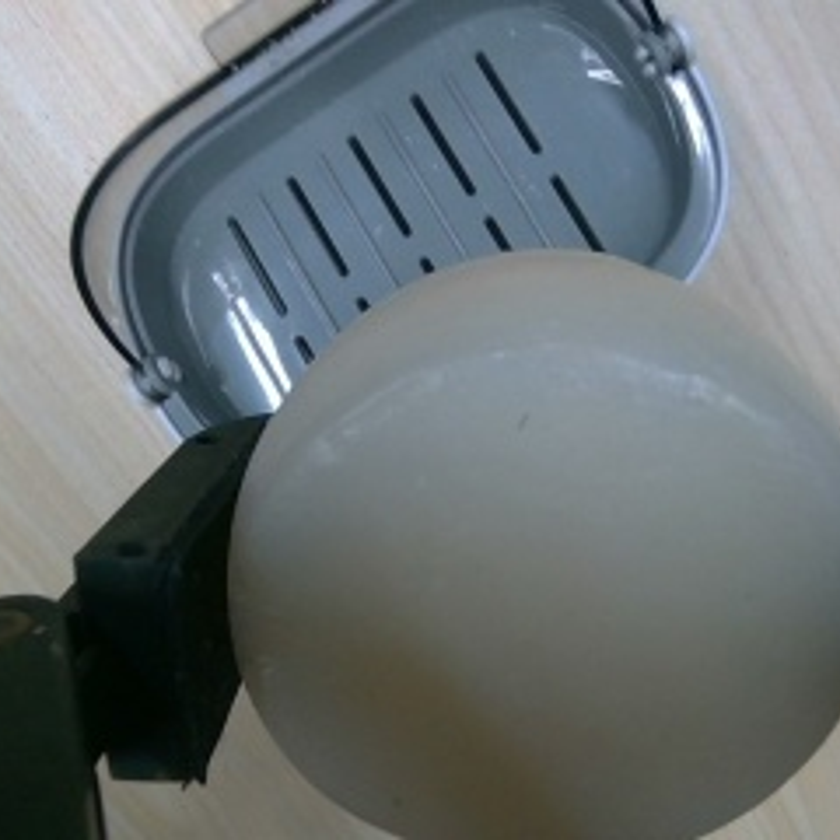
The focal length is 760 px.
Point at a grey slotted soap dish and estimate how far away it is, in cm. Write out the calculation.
Location: (428, 131)
Edges: (80, 274), (700, 78)
Apparent size = √((700 − 80)² + (274 − 78)²) = 650 px
Physical size ≈ 14.1 cm
Distance = focal length × physical size / apparent size = 760 × 14.1 / 650 = 16.5 cm
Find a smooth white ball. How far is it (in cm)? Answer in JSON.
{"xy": [558, 544], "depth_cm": 6.9}
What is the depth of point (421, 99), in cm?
16.9
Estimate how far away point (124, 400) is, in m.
0.210
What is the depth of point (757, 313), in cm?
20.4
